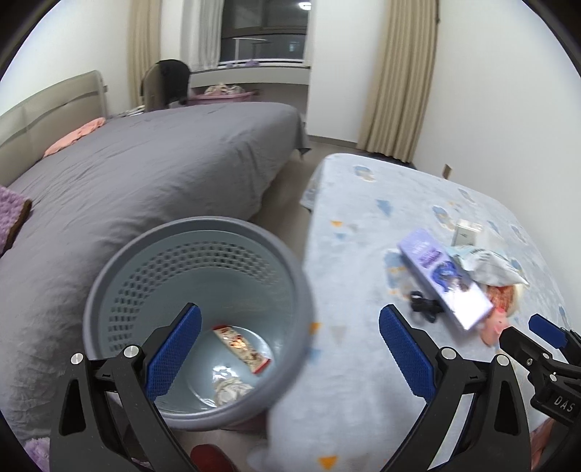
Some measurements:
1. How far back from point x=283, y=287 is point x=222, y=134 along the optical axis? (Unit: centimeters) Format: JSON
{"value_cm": 32.8}
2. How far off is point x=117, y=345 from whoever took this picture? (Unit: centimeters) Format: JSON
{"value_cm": 19.2}
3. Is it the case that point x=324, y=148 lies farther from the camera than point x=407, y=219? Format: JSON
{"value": true}
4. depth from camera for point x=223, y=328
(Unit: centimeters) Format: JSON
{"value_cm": 41.5}
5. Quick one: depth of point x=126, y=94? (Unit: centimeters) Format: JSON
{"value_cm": 166.9}
